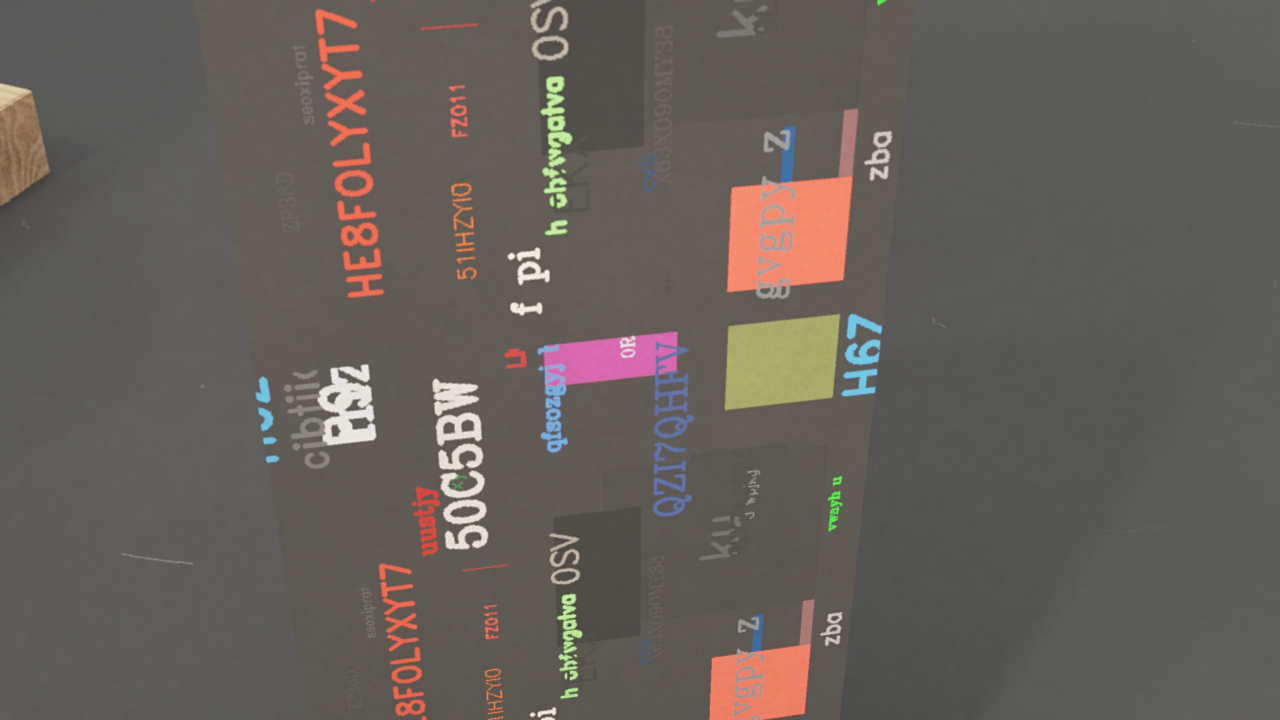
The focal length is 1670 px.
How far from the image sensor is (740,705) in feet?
0.73

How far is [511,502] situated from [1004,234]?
27.8 centimetres

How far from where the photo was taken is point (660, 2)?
0.529 feet

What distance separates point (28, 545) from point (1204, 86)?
1.205ft

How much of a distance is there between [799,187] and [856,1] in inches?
0.83

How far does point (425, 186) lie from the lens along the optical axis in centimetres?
16.8

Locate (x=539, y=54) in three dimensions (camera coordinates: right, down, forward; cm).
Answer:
(-1.0, -3.0, 16.2)

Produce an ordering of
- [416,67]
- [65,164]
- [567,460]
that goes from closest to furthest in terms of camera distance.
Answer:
[416,67], [567,460], [65,164]

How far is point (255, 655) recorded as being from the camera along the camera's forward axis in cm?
31.6

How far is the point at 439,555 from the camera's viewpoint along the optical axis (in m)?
0.20

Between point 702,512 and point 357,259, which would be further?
point 702,512

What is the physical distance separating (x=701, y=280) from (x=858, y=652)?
155 mm

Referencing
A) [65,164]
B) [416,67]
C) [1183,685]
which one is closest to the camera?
[416,67]

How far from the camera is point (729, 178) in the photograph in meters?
0.17

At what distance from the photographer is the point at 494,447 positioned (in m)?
0.19

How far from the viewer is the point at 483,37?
0.16 m

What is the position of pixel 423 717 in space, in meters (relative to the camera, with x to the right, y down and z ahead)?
(-0.027, 0.045, 0.211)

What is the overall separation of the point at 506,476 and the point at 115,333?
24.1cm

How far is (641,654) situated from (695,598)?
0.036 ft

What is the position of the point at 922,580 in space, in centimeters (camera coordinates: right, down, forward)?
(5.6, 4.4, 33.4)

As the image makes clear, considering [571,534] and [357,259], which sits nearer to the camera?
[357,259]

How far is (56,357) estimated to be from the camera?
0.40 meters
